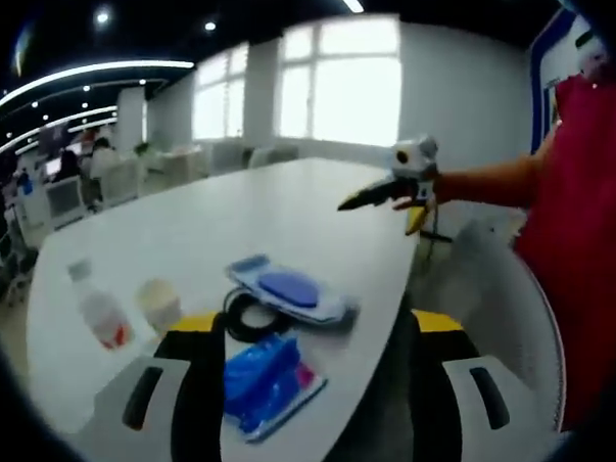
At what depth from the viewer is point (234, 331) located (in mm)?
283

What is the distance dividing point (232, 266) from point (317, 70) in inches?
112.18

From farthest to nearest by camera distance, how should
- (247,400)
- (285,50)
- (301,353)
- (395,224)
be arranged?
1. (285,50)
2. (395,224)
3. (301,353)
4. (247,400)

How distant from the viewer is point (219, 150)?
2.436 metres

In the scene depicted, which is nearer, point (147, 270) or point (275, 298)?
point (275, 298)

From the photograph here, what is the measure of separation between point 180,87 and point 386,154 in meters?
4.883

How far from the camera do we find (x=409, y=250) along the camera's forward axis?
527 millimetres

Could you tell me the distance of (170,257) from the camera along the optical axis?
449 millimetres

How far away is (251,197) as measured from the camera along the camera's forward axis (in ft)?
2.908

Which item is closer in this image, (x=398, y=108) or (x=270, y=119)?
(x=398, y=108)

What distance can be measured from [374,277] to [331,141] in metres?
2.421

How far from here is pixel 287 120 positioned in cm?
271.5

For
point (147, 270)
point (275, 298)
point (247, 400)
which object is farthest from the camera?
point (147, 270)

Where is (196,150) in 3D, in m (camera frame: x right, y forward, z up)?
(-1.714, 2.842, 1.206)

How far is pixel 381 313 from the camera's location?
335mm

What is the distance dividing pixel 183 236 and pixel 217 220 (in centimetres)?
13.7

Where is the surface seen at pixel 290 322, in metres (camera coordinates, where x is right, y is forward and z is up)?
(-0.028, 0.318, -0.143)

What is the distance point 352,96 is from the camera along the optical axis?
7.132 ft

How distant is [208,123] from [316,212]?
12.811 feet

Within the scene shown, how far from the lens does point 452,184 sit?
33.1cm

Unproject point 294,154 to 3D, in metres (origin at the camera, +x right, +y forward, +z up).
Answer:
(-0.182, 2.787, 1.020)

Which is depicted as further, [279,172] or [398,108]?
[398,108]

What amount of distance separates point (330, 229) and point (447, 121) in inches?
81.44
